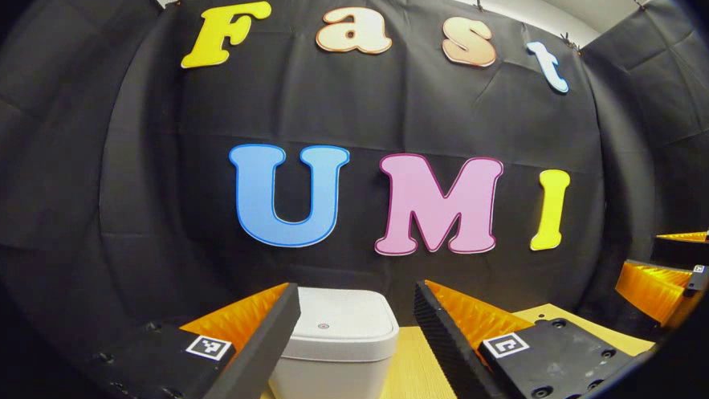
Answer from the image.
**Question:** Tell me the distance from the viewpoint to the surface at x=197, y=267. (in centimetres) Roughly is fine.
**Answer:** 71

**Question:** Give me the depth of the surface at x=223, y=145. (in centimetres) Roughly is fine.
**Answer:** 66

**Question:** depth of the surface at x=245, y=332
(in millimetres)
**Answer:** 88

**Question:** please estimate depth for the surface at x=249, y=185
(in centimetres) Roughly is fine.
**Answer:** 66

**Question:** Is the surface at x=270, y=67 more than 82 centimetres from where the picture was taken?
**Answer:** No

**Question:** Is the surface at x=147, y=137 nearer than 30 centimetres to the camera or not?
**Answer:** No

